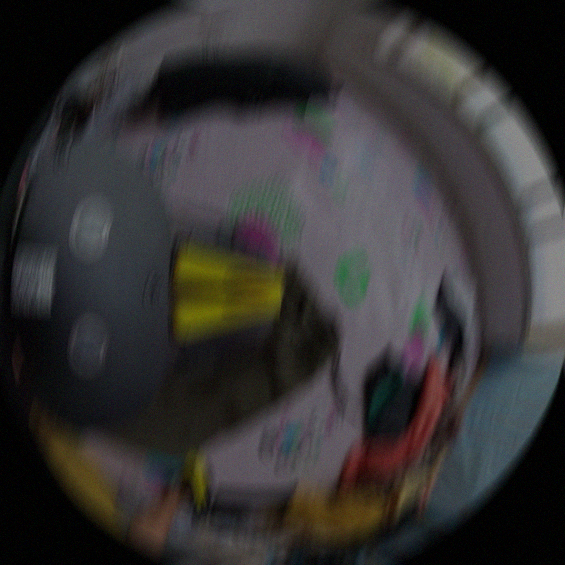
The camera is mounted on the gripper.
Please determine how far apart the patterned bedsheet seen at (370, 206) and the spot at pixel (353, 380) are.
approximately 44.1 cm

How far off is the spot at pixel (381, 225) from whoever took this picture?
approximately 37.7 cm

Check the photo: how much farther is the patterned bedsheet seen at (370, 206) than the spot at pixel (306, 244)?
approximately 6.1 cm

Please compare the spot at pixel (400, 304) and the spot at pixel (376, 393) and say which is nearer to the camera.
the spot at pixel (376, 393)

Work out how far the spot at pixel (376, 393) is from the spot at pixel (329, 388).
approximately 14.1 cm

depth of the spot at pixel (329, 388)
approximately 29.3 cm

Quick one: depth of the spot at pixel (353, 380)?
approximately 30.7 cm

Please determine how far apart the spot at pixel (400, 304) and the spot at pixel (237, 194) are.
approximately 47.2 cm

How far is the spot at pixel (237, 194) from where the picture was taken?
approximately 29.4 cm

